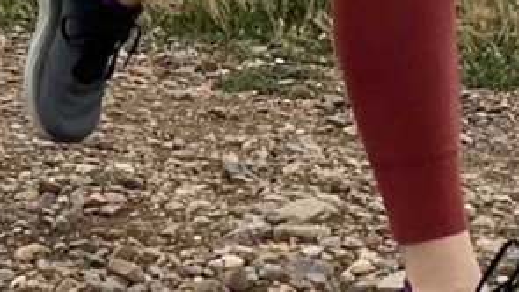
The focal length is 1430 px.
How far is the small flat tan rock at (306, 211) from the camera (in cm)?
291.7
